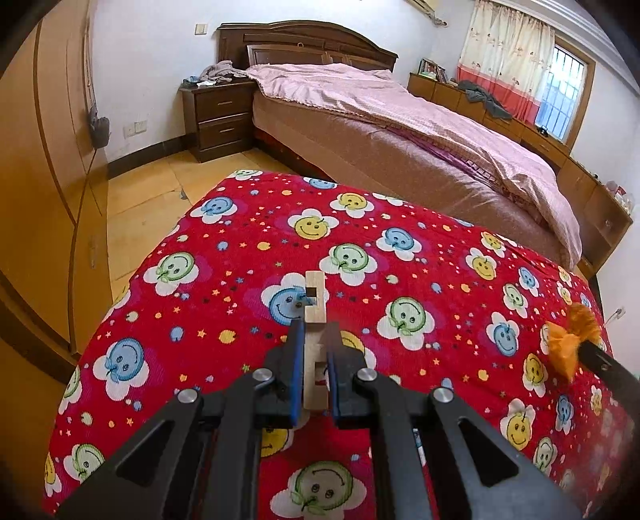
pixel (403, 345) z distance from camera:
136 millimeters
pixel (273, 149) or pixel (302, 457) in front:
pixel (302, 457)
which nearer pixel (173, 101) vs pixel (309, 304):
pixel (309, 304)
depth to pixel (418, 400):
66 millimeters
camera range to pixel (243, 146):
1510 millimeters
pixel (273, 149) to pixel (403, 345) dist:
1544 millimeters
